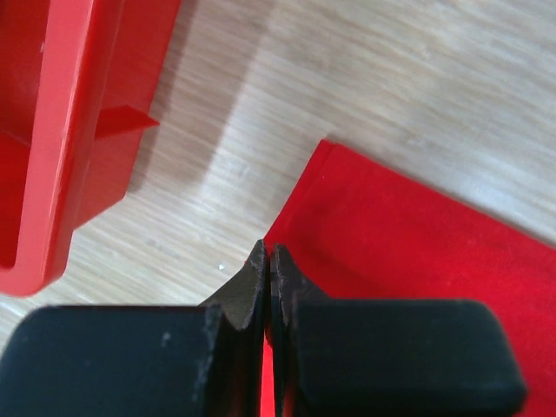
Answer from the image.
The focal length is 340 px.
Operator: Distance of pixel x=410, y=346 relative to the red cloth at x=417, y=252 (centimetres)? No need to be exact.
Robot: 15 cm
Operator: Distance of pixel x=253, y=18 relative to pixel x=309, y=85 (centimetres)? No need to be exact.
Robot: 4 cm
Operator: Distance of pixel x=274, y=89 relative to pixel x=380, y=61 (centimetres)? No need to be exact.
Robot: 5 cm
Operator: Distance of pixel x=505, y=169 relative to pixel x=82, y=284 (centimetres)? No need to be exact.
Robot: 27 cm
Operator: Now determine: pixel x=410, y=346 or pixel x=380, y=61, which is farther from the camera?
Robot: pixel x=380, y=61
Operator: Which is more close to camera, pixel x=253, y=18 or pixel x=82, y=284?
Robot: pixel x=253, y=18
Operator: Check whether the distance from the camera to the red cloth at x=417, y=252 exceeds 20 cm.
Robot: no
